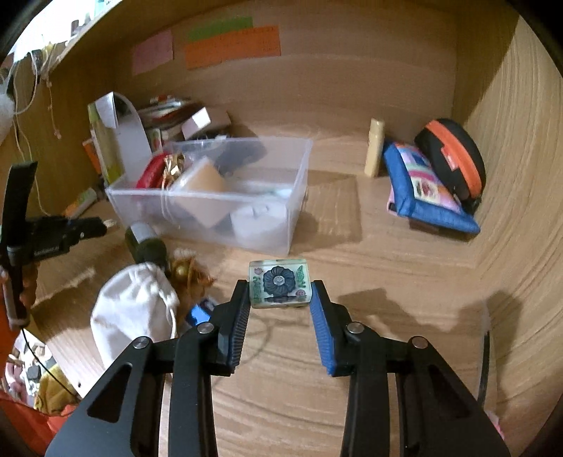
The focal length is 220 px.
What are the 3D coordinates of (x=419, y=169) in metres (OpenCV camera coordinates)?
(0.184, -0.084, 0.231)

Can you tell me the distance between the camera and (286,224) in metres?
0.20

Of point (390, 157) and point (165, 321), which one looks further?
point (390, 157)

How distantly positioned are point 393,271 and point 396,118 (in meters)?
0.28

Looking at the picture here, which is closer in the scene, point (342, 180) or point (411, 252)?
point (411, 252)

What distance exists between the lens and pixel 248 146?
0.31 m

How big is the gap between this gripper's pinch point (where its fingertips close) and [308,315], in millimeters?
64

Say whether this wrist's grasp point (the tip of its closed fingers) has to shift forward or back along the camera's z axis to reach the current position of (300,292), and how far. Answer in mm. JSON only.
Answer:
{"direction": "back", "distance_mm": 18}

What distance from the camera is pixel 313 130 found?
37.1 cm

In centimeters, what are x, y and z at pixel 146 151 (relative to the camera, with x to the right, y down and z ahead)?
(-25.8, -16.3, 34.9)

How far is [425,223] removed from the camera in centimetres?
25.4

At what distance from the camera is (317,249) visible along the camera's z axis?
234 mm

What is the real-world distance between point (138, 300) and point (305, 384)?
13.7cm

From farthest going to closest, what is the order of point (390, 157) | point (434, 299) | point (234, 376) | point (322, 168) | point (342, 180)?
point (322, 168) > point (342, 180) > point (390, 157) > point (434, 299) > point (234, 376)

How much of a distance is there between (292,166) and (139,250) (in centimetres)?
23.8

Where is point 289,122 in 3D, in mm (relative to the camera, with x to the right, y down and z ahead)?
(22, -212, 372)

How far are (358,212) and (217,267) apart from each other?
191mm

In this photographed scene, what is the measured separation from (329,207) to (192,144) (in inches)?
9.76

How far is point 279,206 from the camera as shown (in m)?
0.18

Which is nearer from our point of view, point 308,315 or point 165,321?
point 165,321

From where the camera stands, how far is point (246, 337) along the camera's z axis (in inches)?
6.50

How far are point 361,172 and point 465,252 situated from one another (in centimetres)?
22.7

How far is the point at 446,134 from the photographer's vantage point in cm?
19.6

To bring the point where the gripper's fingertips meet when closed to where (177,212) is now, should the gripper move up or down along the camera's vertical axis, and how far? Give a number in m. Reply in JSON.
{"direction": "up", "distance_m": 0.061}

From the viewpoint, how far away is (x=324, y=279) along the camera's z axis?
204 mm

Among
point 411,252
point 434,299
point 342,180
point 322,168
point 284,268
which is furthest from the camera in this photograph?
point 322,168

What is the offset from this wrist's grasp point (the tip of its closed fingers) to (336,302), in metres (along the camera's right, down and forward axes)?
(0.052, 0.025, 0.056)
